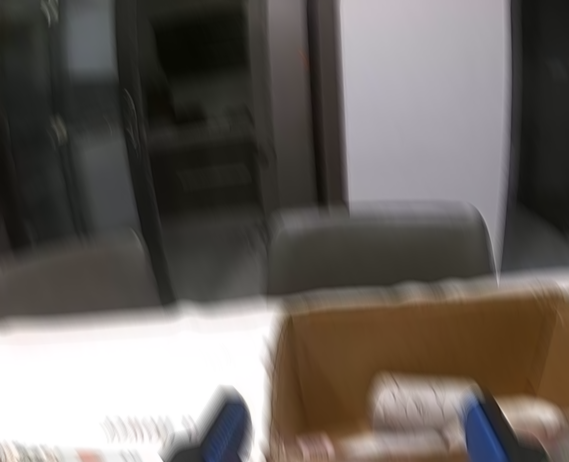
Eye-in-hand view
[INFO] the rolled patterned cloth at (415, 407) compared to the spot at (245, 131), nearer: The rolled patterned cloth at (415, 407)
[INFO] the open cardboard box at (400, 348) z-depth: 0.311 m
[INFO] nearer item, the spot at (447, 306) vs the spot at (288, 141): The spot at (447, 306)
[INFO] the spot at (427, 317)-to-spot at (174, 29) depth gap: 2.800 m
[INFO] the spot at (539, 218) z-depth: 2.861 m
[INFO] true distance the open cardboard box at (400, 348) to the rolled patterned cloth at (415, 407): 0.051 m
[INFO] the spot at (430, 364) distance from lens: 0.314 m
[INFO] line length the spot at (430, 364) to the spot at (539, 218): 3.181 m
